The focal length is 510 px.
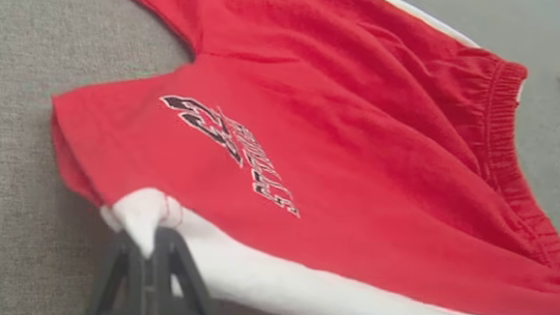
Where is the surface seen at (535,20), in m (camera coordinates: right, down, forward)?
(0.285, -0.155, 0.672)

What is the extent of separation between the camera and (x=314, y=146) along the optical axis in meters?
0.288

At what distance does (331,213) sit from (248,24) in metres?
0.139

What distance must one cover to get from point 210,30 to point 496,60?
19.0cm

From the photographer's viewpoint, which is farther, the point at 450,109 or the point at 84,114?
the point at 450,109

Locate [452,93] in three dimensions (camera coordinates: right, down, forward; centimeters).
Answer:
(10.5, -3.9, 35.6)

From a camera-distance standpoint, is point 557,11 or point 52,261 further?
point 557,11

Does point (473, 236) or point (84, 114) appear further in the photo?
point (473, 236)

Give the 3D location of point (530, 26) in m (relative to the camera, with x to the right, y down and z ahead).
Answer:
(0.269, -0.142, 0.645)

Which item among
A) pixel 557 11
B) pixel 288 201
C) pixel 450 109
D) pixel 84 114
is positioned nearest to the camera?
pixel 84 114

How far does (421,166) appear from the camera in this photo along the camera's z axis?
0.310m

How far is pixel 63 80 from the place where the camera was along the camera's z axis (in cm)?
23.9

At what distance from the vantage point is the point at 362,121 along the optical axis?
1.019 ft

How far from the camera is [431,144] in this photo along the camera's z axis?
1.049 ft

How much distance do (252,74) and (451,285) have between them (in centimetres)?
14.9

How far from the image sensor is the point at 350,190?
0.892 feet

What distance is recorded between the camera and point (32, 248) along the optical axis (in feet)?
0.601

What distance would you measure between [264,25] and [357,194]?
12.4 cm

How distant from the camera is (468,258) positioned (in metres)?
0.270

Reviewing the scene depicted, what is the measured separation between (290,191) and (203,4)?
0.454 feet

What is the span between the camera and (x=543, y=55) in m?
0.593

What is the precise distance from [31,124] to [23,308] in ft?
0.284

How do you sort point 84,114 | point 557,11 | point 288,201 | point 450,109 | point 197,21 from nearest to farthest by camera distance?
1. point 84,114
2. point 288,201
3. point 197,21
4. point 450,109
5. point 557,11
